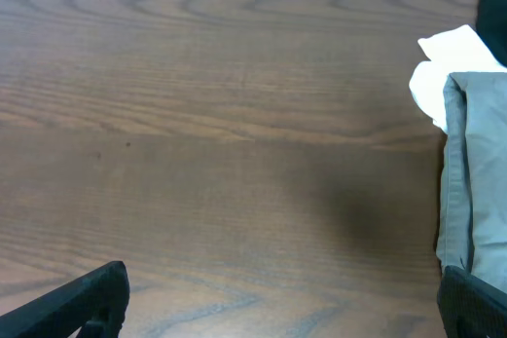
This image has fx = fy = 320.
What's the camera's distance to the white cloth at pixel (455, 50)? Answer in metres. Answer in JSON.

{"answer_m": 0.419}

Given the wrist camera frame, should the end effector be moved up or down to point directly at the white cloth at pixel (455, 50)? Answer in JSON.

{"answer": "up"}

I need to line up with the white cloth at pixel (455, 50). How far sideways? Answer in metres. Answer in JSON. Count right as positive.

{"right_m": 0.229}

